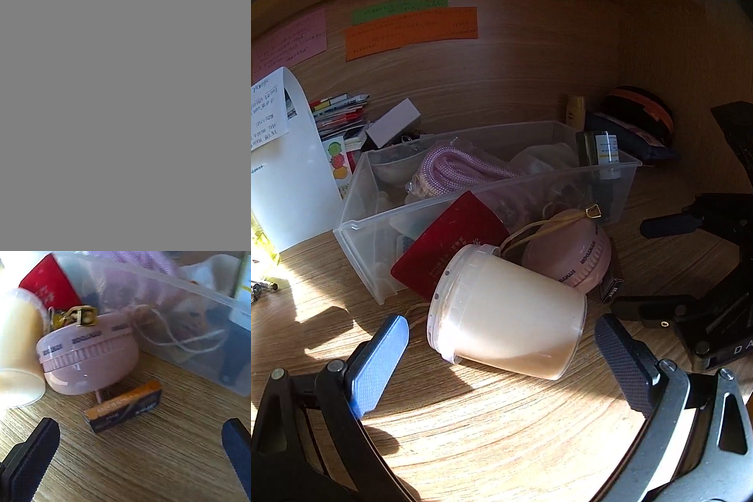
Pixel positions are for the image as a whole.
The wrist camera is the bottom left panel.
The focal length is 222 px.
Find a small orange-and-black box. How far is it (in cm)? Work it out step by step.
Location: (123, 409)
Endpoints: (87, 423), (161, 389)
Size in pixels = sqrt((161 - 87)^2 + (423 - 389)^2) = 81 px
True size: about 4.7 cm
Depth = focal length * true size / size in pixels = 222 * 4.7 / 81 = 12.9 cm
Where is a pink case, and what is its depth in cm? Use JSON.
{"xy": [88, 353], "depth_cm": 10.7}
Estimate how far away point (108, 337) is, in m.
0.111
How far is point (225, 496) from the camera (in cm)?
10.7
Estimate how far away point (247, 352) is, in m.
0.121
